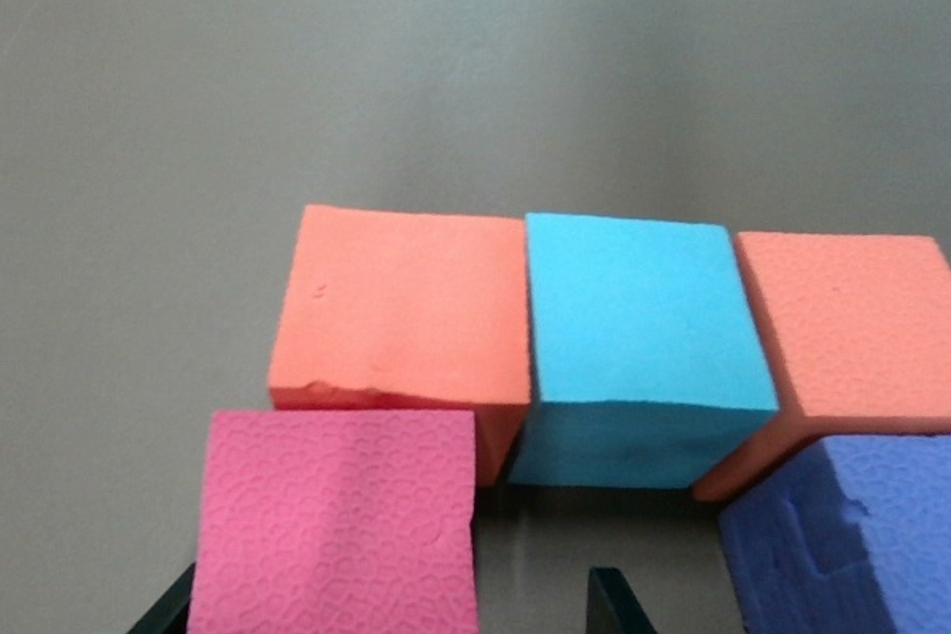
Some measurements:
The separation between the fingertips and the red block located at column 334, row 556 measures 5.0 cm.
